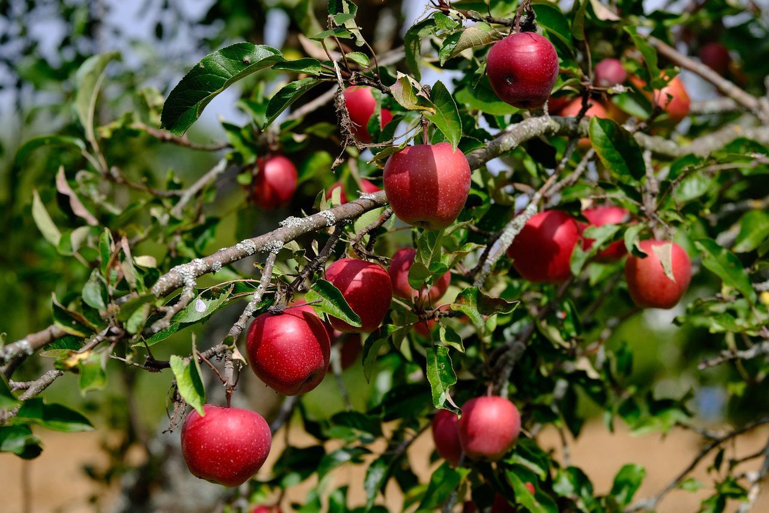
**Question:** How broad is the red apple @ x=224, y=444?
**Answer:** 72 mm

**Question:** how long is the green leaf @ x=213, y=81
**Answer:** 105 mm

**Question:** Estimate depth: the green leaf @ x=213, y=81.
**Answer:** 861 mm

